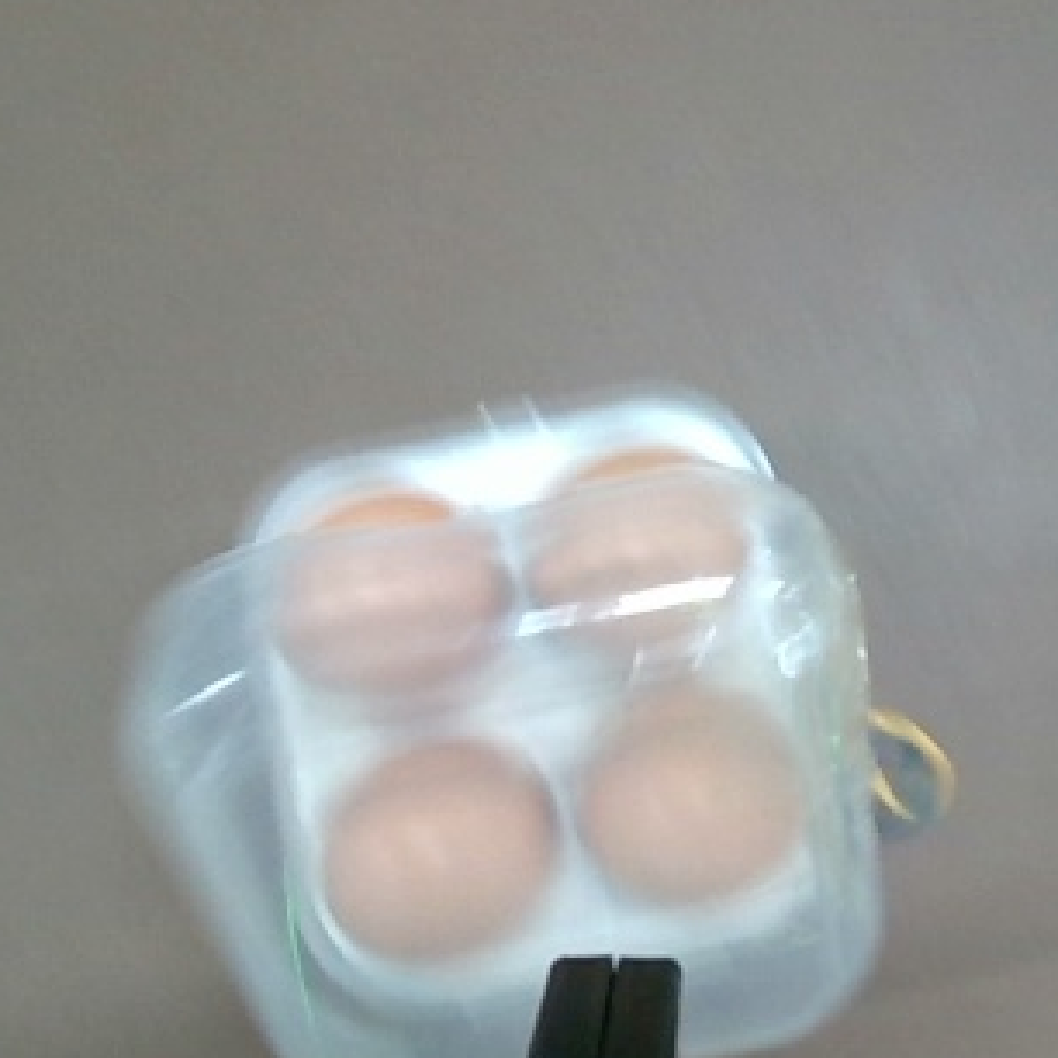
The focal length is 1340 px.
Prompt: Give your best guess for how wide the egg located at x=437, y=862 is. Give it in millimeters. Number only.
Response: 41

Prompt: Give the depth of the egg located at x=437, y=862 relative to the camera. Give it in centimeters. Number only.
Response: 22.8

